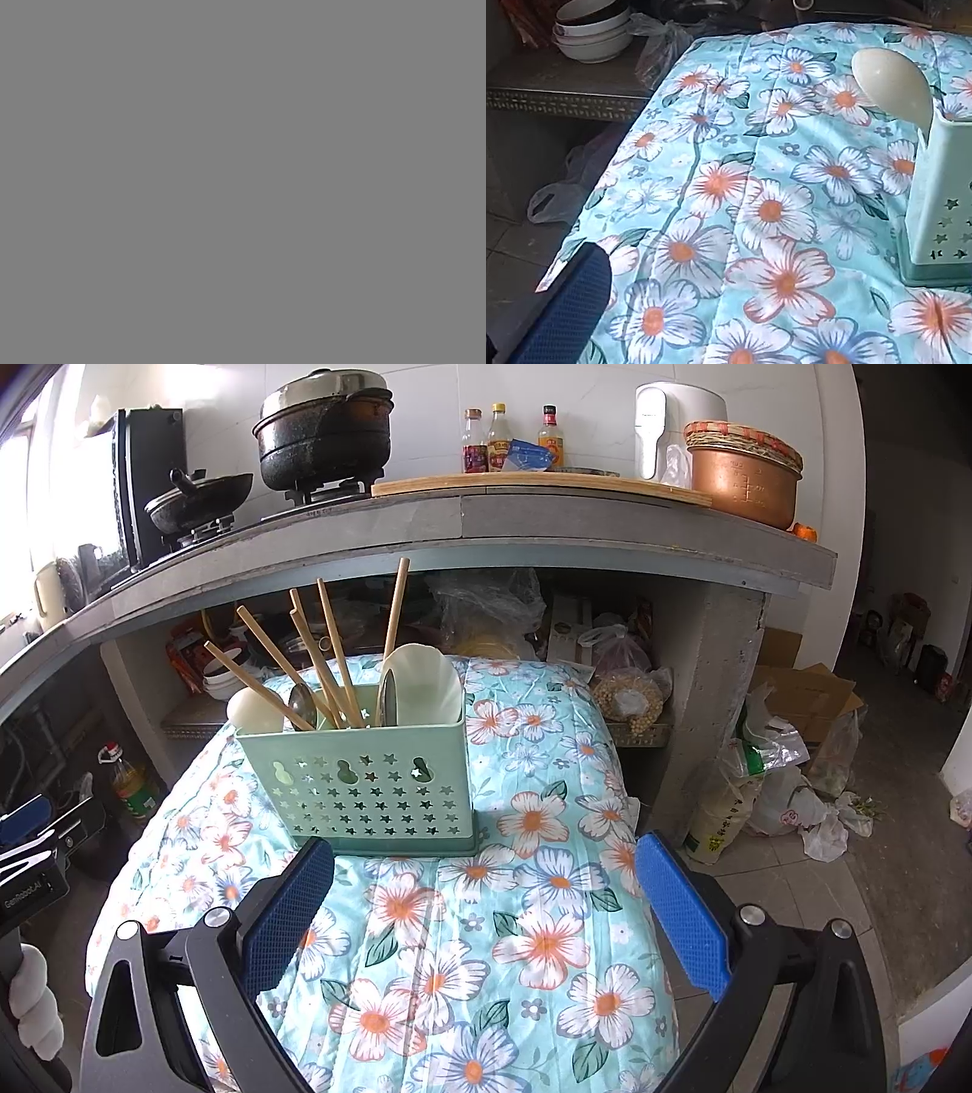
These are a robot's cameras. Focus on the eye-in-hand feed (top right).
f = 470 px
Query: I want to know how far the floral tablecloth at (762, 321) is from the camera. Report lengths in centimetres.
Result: 28.6cm
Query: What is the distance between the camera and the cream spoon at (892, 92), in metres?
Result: 0.286m
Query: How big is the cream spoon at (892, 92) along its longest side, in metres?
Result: 0.062m
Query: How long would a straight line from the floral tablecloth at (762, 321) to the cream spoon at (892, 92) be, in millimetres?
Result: 170mm
